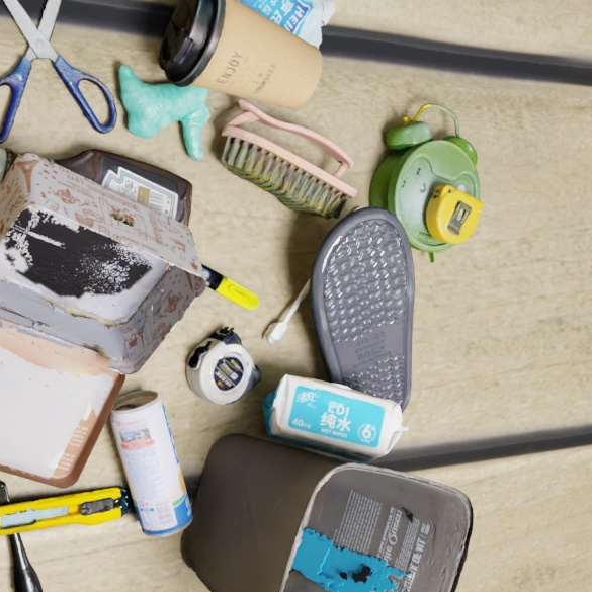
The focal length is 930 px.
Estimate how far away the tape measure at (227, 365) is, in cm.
92.5
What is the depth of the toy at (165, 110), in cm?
85.3
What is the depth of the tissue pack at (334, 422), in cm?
93.7
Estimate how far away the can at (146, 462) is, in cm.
89.3
